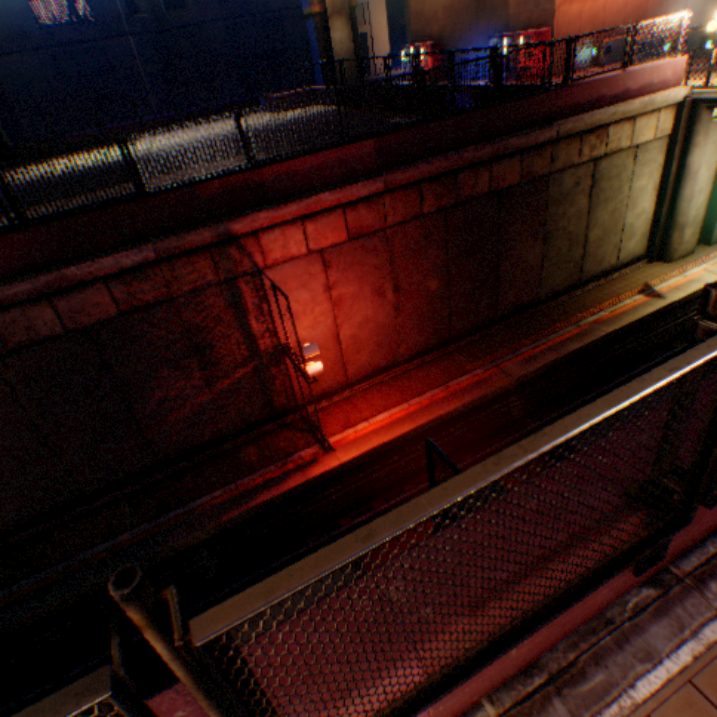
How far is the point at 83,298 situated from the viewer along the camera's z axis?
1052 centimetres

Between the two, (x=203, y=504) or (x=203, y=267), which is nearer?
(x=203, y=267)

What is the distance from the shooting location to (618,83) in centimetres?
1505

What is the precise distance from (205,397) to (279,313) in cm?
344

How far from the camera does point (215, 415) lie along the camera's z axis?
1351 centimetres

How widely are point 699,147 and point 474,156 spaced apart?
953 cm

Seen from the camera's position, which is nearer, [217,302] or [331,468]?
[217,302]

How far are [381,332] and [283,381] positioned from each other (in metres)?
3.42

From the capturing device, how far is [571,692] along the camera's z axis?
9.21 feet

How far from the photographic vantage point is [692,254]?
770 inches

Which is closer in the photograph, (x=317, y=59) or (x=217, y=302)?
(x=217, y=302)

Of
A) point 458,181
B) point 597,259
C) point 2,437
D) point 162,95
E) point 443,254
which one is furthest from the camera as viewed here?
point 162,95

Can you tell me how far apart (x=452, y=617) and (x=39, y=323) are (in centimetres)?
1115

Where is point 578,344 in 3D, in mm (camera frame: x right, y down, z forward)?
(7226, -471, 15685)

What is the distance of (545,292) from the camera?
1771 centimetres

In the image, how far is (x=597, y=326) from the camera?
644 inches

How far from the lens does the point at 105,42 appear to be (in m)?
33.7

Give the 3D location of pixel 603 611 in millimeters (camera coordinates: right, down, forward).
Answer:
(1603, 1654, 3130)

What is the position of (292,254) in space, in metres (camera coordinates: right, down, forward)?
(-1.73, -2.73, 12.34)

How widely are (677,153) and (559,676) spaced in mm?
19843

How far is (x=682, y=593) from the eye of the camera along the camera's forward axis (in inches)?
125

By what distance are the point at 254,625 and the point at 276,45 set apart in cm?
4544

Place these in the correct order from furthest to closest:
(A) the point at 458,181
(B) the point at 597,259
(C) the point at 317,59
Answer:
(C) the point at 317,59
(B) the point at 597,259
(A) the point at 458,181
